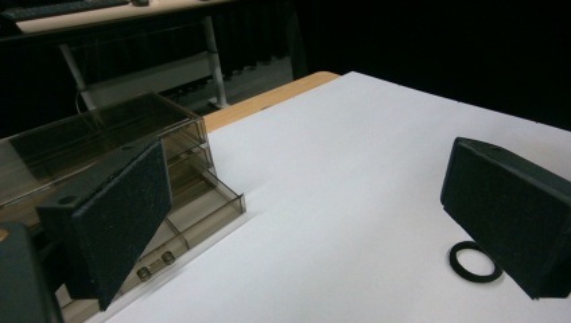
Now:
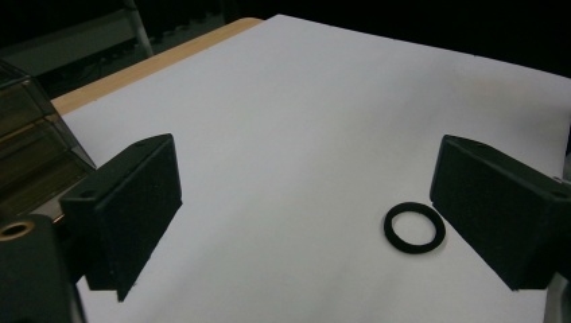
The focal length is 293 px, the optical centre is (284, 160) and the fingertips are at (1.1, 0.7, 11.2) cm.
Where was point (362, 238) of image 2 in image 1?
[431, 264]
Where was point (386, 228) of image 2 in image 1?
[452, 259]
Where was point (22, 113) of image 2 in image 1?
[188, 141]
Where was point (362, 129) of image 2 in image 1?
[429, 178]
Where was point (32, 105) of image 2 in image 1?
[196, 137]
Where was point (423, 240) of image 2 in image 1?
[483, 272]
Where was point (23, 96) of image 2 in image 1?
[193, 130]
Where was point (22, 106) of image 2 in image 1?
[190, 137]
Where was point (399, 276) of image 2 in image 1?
[463, 298]
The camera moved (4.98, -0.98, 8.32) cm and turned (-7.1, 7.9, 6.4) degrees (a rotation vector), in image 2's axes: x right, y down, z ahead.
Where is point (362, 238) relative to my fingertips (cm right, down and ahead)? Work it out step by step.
Match in image 1: (431, 264)
Lens distortion: small
Without the rotation = (431, 264) rotated by (7.1, -7.9, -6.4) degrees = (387, 207)
Disparity in y = 207 − 238 = -31 px
Pixels from centre = 207 − 160 = 47 px
Depth = (focal length × move down − pixels from centre × move ahead) / disparity = (293 × (-0.98) − 47 × 8.32) / (-31) = (-287.14 − 391.04) / (-31) = -678.18 / (-31) = 21.9 cm
Right of the camera = (x − centre x) × depth / focal length = (362 − 284) × 21.9 / 293 = 5.8 cm
Down from the camera = (y − centre y) × depth / focal length = (238 − 160) × 21.9 / 293 = 5.8 cm
Offset = (right, down, depth) − fingertips = (5.8, 5.8, 21.9) − (1.1, 0.7, 11.2) = (4.7, 5.1, 10.7) cm
If I closed now, would that point be between the fingertips? no
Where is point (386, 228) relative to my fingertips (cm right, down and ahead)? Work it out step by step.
Match in image 1: (452, 259)
Lens distortion: small
Without the rotation = (452, 259) rotated by (7.1, -7.9, -6.4) degrees = (405, 200)
Disparity in y = 200 − 228 = -28 px
Pixels from centre = 200 − 160 = 40 px
Depth = (focal length × move down − pixels from centre × move ahead) / disparity = (293 × (-0.98) − 40 × 8.32) / (-28) = (-287.14 − 332.8) / (-28) = -619.94 / (-28) = 22.1 cm
Right of the camera = (x − centre x) × depth / focal length = (386 − 284) × 22.1 / 293 = 7.7 cm
Down from the camera = (y − centre y) × depth / focal length = (228 − 160) × 22.1 / 293 = 5.1 cm
Offset = (right, down, depth) − fingertips = (7.7, 5.1, 22.1) − (1.1, 0.7, 11.2) = (6.6, 4.4, 10.9) cm
If I closed now, would that point be between the fingertips? no
